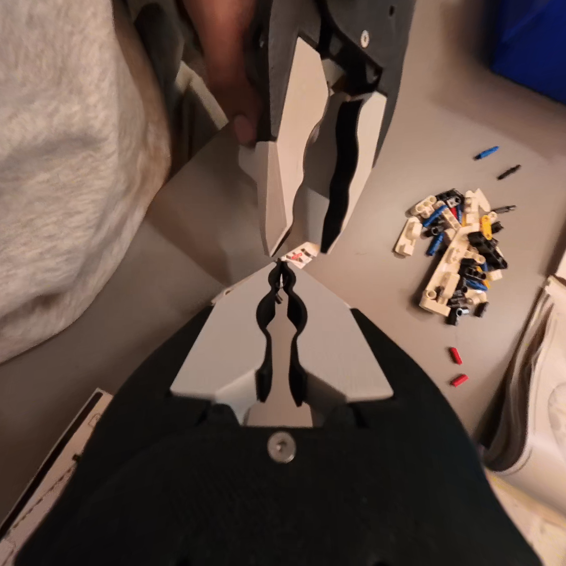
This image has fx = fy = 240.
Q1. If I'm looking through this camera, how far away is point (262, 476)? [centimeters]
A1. 4.6 centimeters or so.

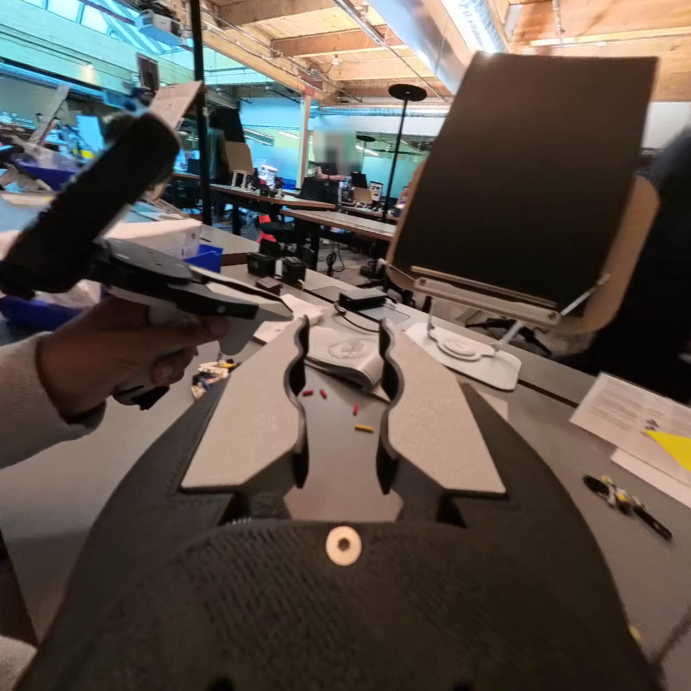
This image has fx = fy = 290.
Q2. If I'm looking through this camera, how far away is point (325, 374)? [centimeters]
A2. 44.6 centimeters or so.

